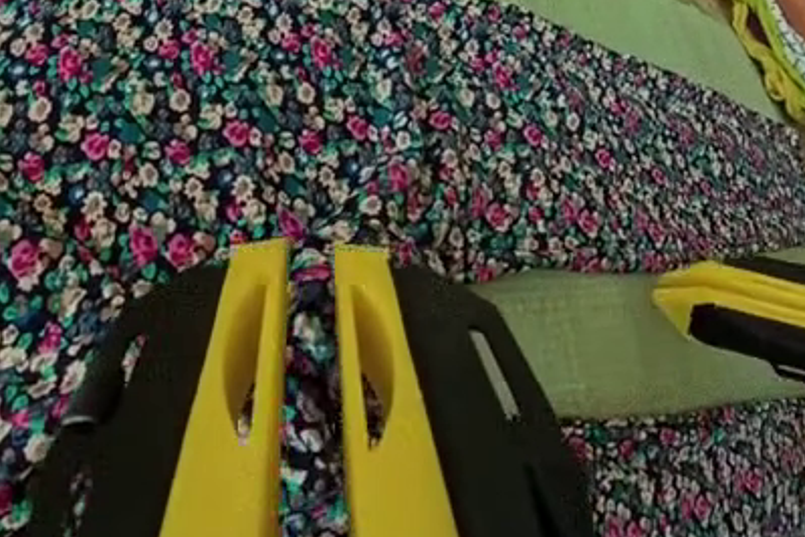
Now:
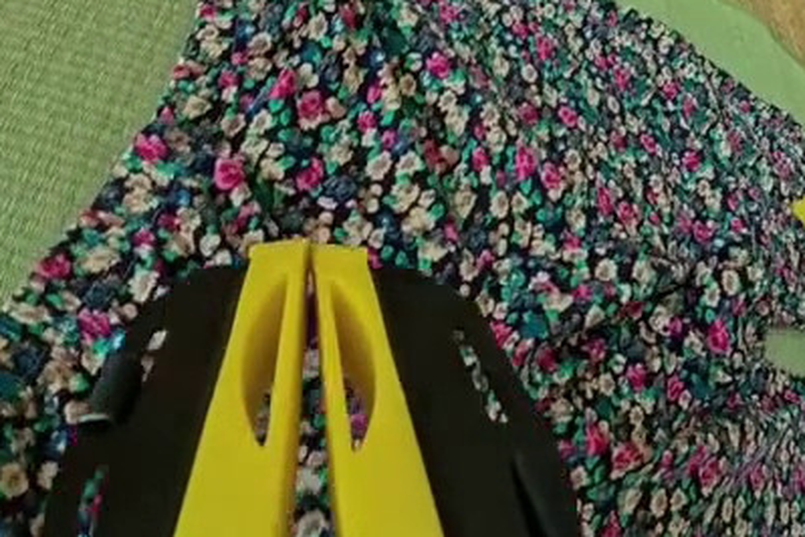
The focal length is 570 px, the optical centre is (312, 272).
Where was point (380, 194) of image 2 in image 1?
out of view
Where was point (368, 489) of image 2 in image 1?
moved
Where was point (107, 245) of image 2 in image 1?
out of view
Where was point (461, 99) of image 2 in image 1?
out of view
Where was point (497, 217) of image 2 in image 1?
out of view
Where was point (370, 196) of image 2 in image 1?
out of view
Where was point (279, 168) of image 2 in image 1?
out of view
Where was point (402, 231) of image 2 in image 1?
out of view
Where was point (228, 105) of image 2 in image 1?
out of view
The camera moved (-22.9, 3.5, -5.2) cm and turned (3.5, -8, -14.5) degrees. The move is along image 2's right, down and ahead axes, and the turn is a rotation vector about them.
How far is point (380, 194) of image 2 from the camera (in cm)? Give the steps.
Same point in image 1: out of view, so can't triangulate
Depth: about 28.3 cm
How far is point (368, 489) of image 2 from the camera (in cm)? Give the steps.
Same point in image 1: it moved, so can't triangulate
Depth: about 7.5 cm
